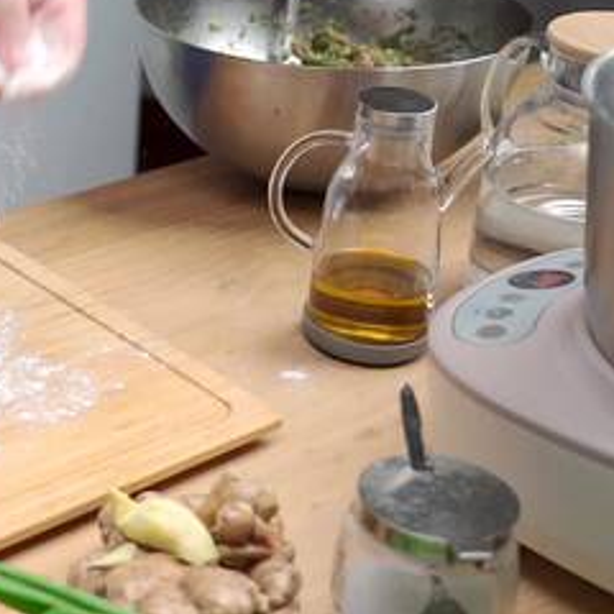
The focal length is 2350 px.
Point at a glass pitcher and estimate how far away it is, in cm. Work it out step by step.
Location: (374, 228)
Opposite edges: (359, 362), (390, 88)
Size in pixels = √((390 - 359)² + (362 - 88)²) = 276 px
Actual size ≈ 17.6 cm
Depth = focal length · actual size / size in pixels = 2350 · 17.6 / 276 = 149.9 cm
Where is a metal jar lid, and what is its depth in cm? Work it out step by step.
Location: (438, 510)
Opposite edges: (359, 495), (515, 523)
Size in pixels = √((515 - 359)² + (523 - 495)²) = 158 px
Actual size ≈ 7.7 cm
Depth = focal length · actual size / size in pixels = 2350 · 7.7 / 158 = 114.5 cm
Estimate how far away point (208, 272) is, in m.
1.64
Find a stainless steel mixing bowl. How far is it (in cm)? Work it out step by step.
Location: (300, 101)
Opposite edges: (147, 65), (530, 24)
Size in pixels = √((530 - 147)² + (65 - 24)²) = 385 px
Actual size ≈ 28.8 cm
Depth = focal length · actual size / size in pixels = 2350 · 28.8 / 385 = 175.8 cm
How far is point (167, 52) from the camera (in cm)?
169.1
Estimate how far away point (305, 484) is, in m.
1.38
